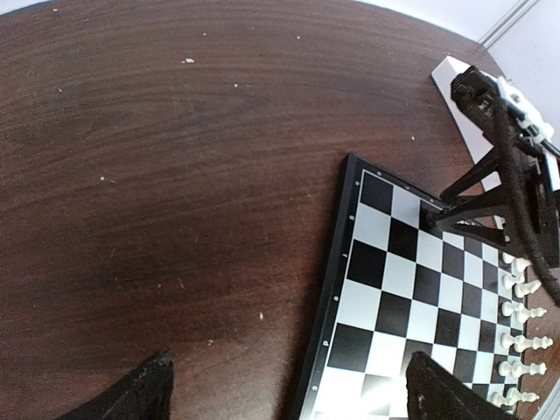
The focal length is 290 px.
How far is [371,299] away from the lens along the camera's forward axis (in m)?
0.205

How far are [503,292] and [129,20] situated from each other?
51.0 centimetres

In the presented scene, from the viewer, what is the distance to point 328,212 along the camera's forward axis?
237mm

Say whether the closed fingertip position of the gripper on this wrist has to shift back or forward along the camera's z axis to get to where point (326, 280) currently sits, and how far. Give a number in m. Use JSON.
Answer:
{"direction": "forward", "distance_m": 0.107}

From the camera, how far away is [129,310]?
0.167m

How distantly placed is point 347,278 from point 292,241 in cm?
4.9

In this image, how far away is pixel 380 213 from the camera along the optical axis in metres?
0.233

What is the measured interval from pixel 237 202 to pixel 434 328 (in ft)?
0.625

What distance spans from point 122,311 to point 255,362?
9.5 cm

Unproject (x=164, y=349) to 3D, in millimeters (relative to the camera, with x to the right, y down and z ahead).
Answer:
(-79, 84, 166)

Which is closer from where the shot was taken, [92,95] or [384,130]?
[92,95]

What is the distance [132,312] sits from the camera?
0.548 ft

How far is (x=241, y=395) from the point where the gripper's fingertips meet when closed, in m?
0.106

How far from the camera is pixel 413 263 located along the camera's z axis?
22.8 cm

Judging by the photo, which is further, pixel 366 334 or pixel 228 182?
pixel 228 182

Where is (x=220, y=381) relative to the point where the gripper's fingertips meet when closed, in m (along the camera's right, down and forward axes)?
(-0.045, 0.053, 0.077)

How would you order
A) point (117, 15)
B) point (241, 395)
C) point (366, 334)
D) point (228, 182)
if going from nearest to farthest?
point (241, 395) → point (366, 334) → point (228, 182) → point (117, 15)

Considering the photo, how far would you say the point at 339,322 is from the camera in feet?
0.630

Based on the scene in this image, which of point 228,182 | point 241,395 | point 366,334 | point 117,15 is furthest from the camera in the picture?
point 117,15

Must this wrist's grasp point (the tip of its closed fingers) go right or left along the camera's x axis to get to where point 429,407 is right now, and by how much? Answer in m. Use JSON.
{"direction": "right", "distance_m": 0.045}

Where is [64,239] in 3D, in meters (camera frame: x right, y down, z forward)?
(-0.155, 0.014, 0.165)

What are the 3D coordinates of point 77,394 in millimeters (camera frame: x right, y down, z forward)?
(-137, 114, 135)

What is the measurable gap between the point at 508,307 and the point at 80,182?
1.357ft

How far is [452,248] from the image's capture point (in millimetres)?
249

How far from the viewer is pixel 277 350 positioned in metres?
0.189

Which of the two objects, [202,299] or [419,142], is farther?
[419,142]

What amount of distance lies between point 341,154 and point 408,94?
6.46 inches
